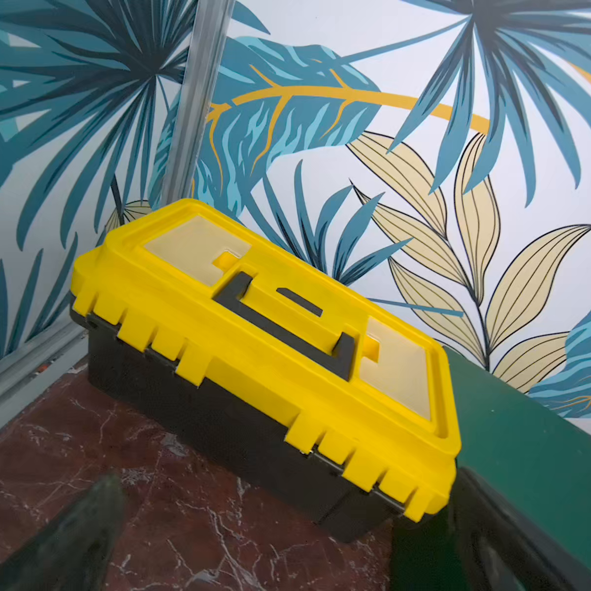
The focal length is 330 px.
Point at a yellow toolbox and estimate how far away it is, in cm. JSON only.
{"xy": [285, 376], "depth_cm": 26.2}
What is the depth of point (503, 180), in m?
0.459
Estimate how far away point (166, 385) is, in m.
0.315
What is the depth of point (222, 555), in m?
0.302
